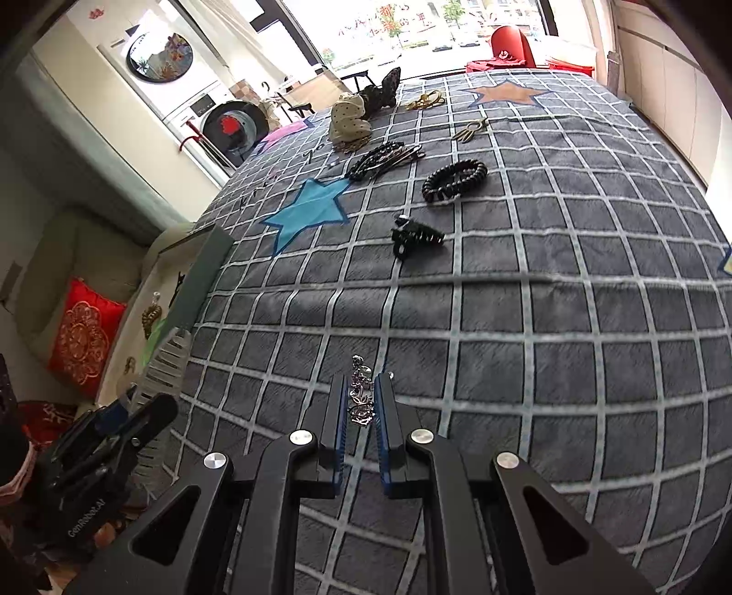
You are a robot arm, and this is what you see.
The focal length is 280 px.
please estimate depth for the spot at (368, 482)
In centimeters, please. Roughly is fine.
Approximately 13 cm
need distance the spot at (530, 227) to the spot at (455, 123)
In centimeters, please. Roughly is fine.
Approximately 20 cm
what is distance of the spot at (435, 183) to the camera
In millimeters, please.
Approximately 217 mm
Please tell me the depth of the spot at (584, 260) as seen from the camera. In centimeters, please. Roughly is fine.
Approximately 13 cm
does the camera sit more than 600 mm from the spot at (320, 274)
No
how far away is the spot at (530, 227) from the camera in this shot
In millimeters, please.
Approximately 163 mm
